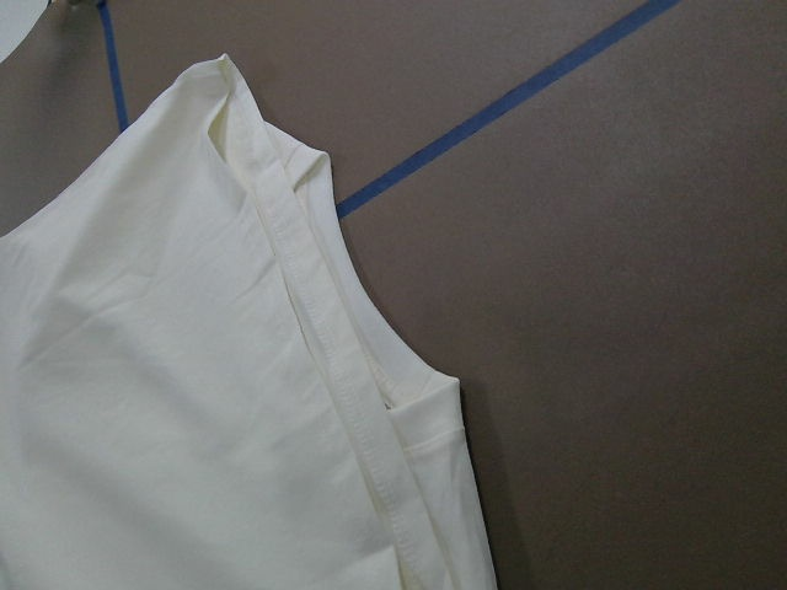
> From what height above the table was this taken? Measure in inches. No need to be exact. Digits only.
10
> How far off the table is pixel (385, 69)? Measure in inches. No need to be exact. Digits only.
0
